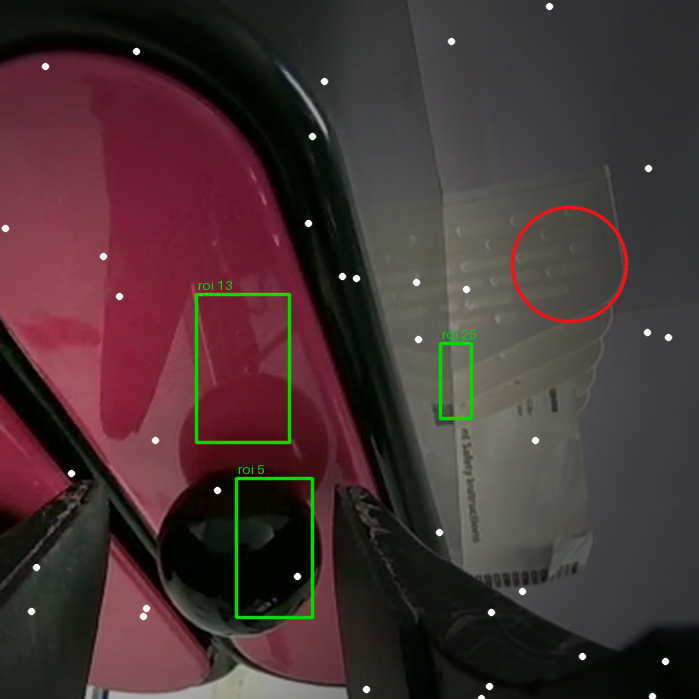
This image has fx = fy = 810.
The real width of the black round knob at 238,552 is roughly 3 cm.
